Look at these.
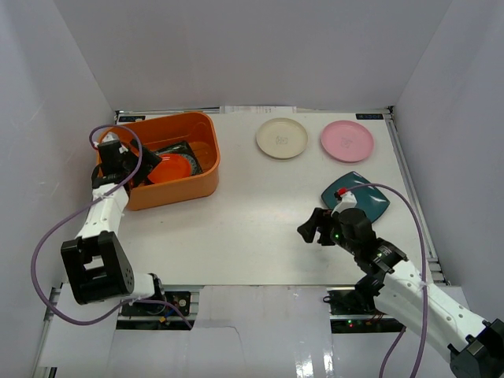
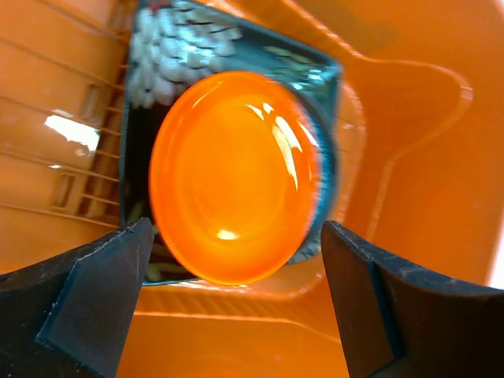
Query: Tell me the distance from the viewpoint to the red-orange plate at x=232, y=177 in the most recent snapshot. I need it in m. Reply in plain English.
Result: 0.217 meters from the camera.
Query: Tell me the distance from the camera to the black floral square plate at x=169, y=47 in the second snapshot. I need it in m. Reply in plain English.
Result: It's about 0.199 meters away.
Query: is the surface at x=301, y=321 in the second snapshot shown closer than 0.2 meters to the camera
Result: nope
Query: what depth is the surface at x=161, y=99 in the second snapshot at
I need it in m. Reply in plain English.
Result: It's roughly 0.204 meters from the lens.
